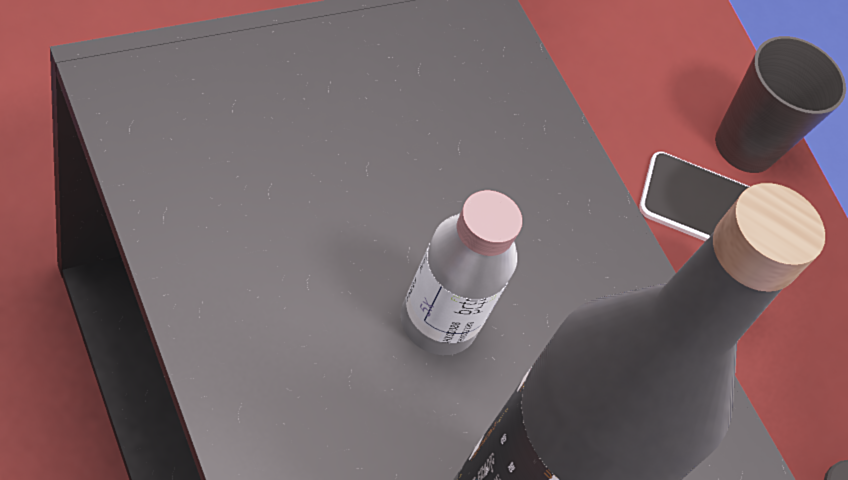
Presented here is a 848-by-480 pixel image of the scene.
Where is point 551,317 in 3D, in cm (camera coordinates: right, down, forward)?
(7.4, 4.5, 70.5)

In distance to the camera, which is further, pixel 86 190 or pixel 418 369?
pixel 86 190

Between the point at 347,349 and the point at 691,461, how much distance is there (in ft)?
0.821

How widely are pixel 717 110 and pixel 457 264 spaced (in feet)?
2.130

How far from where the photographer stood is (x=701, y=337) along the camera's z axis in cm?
41.5

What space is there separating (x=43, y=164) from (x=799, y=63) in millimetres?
671

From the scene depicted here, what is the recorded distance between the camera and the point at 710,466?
0.678 metres

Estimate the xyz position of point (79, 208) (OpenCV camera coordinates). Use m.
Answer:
(-0.242, -0.022, 0.859)

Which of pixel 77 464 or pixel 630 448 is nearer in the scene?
pixel 630 448

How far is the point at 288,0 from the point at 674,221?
0.407m

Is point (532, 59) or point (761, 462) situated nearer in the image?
point (761, 462)

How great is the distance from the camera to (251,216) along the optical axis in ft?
2.277

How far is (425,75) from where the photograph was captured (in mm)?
780

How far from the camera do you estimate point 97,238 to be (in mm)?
902

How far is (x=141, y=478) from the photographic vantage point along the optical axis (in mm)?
850

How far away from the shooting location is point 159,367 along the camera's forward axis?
0.896 m

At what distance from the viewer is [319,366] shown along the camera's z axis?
65.4 cm
